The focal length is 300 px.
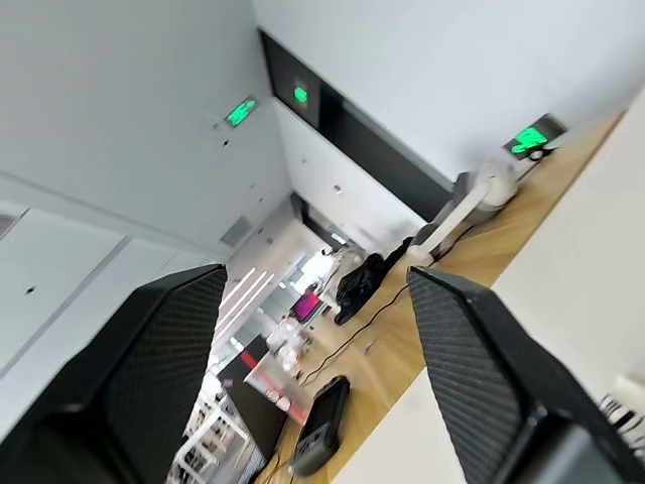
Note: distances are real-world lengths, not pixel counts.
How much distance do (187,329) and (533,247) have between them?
47.7 cm

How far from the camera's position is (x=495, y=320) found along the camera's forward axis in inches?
2.49

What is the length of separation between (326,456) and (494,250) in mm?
434

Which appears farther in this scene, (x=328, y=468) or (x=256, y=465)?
(x=256, y=465)

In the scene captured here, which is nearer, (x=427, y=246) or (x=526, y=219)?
(x=526, y=219)

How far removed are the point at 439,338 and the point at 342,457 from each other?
0.454 meters

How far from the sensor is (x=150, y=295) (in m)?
0.070

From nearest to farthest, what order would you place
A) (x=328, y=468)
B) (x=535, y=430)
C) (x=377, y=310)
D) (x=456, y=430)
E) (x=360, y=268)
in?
1. (x=535, y=430)
2. (x=456, y=430)
3. (x=328, y=468)
4. (x=377, y=310)
5. (x=360, y=268)

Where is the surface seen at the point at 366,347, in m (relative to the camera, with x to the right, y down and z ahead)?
(0.102, 0.213, 0.729)

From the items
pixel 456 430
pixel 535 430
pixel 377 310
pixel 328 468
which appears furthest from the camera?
pixel 377 310

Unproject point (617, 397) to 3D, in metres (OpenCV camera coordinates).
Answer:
(0.178, 0.084, 0.183)

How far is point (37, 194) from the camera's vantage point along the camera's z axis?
182.7 cm

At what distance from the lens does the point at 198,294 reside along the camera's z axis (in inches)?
3.20

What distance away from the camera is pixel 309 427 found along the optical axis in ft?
1.873

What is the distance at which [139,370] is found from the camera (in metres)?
0.060

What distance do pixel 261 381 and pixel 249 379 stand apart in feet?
0.090

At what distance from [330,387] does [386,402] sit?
186mm

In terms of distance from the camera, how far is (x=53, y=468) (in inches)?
1.83

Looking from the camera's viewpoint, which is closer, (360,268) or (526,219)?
(526,219)

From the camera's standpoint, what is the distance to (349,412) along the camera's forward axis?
53.7 centimetres

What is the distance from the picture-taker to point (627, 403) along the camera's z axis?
0.574ft

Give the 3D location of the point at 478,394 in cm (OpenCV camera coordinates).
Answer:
(3.1, 2.7, 6.1)

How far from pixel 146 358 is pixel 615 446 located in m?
0.079
